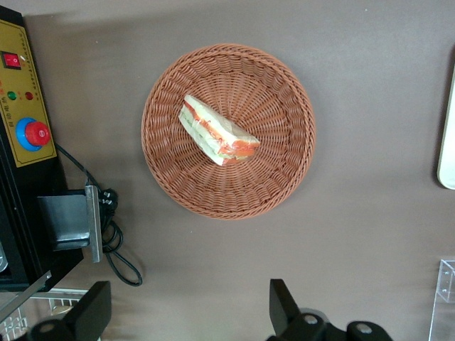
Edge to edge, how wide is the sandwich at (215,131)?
~2.5 in
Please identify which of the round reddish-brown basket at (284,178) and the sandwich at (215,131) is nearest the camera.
the sandwich
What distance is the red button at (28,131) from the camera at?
~18.6 in
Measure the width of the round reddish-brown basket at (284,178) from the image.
~11.4 in
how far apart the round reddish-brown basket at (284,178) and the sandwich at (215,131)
~6.1 in
